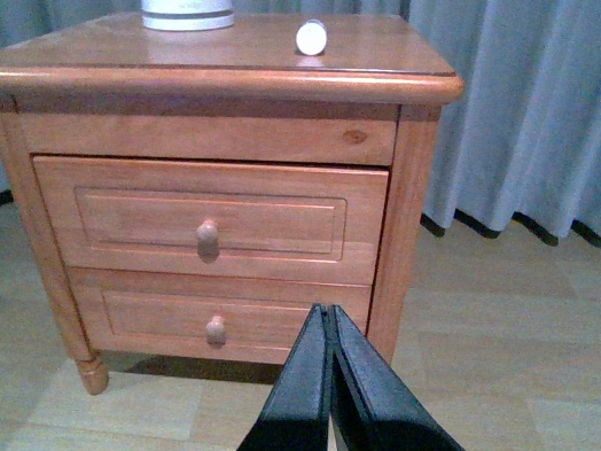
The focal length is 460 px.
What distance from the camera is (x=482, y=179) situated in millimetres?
1078

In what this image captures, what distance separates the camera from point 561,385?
0.755 metres

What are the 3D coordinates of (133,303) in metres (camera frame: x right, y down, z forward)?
(-0.215, 0.101, 0.583)

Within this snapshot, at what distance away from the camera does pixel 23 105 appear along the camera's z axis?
1.445ft

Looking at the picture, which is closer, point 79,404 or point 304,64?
point 304,64

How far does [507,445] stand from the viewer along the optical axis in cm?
65.9

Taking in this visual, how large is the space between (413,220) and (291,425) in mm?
445

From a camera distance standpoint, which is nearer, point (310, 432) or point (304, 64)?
point (310, 432)

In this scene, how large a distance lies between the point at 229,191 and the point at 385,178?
0.533ft

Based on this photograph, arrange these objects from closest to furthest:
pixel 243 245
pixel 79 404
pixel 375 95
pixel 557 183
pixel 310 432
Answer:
1. pixel 310 432
2. pixel 375 95
3. pixel 243 245
4. pixel 79 404
5. pixel 557 183

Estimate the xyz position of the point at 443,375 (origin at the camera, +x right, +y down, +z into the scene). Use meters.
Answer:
(0.236, 0.248, 0.763)

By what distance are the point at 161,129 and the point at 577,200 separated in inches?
37.64

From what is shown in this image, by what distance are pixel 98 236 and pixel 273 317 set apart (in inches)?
9.20

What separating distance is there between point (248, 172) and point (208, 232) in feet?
0.285

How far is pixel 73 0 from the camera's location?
0.932 meters

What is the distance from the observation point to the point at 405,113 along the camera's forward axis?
0.429m

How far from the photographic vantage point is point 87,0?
3.101 ft

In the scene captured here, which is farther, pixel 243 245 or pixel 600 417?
pixel 600 417

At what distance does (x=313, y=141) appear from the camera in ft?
1.475

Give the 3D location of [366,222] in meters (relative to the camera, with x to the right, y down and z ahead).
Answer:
(0.071, -0.004, 0.496)

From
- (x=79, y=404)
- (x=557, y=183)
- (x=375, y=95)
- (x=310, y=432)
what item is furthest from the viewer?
(x=557, y=183)

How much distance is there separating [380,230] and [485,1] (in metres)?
0.598

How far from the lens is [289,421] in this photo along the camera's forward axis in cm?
6.6
